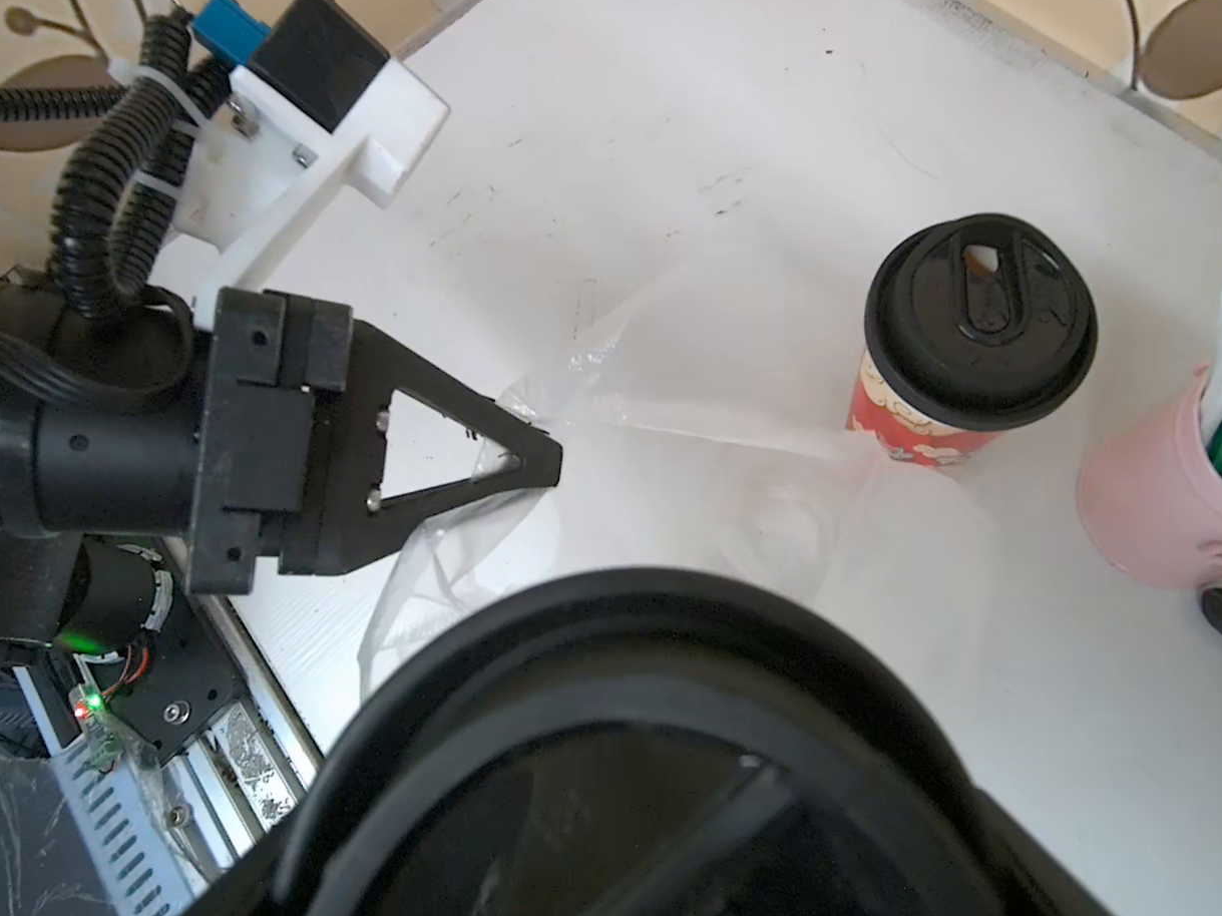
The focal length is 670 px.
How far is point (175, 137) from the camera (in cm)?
17.6
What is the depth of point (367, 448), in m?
0.195
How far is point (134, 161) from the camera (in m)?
0.161
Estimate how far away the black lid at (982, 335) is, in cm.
25.8
